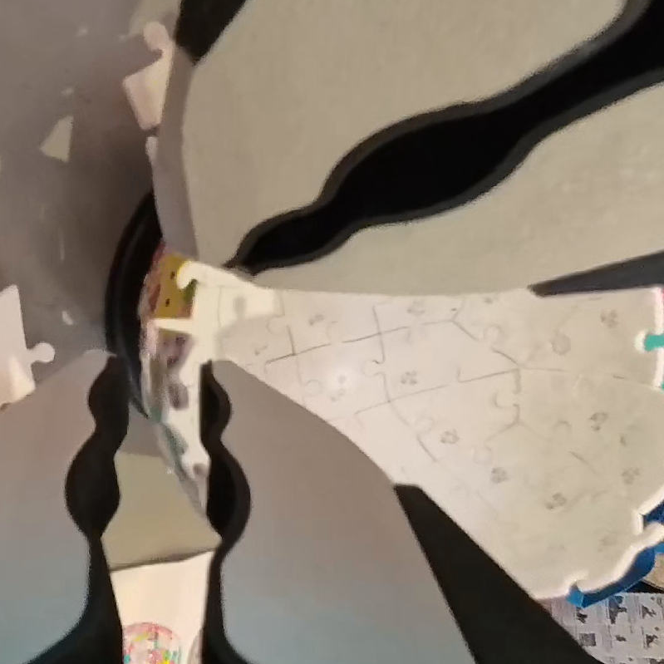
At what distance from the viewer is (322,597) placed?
7.5 centimetres

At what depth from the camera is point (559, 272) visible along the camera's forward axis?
102 mm

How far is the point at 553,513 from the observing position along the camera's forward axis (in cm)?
19.0

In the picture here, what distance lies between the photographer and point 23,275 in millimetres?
164
